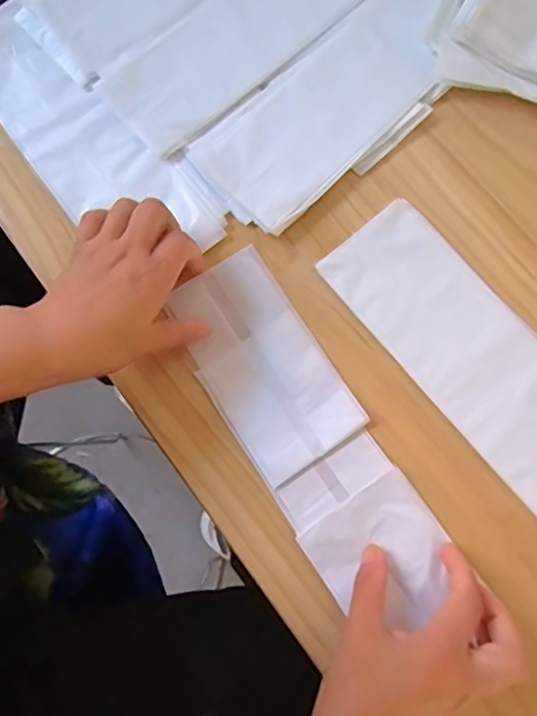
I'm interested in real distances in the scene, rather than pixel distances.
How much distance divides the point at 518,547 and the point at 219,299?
0.838 ft

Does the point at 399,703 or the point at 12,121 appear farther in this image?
the point at 12,121

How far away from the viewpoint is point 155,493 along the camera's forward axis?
887mm

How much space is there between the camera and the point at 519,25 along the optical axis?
0.398 metres

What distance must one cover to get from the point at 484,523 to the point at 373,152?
0.272 metres

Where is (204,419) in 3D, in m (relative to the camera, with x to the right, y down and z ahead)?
(-0.045, 0.042, 0.388)

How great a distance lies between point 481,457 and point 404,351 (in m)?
0.088

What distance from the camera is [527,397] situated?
1.283 ft

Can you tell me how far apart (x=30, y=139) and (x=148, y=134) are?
9.3 centimetres

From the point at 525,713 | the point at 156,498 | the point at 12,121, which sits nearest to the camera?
the point at 525,713

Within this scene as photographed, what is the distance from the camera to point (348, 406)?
1.271 feet

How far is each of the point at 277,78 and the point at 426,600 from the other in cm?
38.7

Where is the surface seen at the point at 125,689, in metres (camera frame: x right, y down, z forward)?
(-0.094, 0.215, 0.373)

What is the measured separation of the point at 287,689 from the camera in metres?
0.379

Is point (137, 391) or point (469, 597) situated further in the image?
point (137, 391)

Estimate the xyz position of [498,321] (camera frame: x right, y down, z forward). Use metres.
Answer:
(0.161, -0.027, 0.395)

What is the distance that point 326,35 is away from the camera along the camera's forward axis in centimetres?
42.5

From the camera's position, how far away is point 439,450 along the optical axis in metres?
0.389

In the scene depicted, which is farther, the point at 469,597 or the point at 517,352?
the point at 517,352

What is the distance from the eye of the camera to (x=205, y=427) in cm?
38.7

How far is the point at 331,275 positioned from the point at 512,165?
0.168 meters

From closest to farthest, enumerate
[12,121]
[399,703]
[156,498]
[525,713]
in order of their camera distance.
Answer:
[399,703], [525,713], [12,121], [156,498]

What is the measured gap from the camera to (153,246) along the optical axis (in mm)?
346
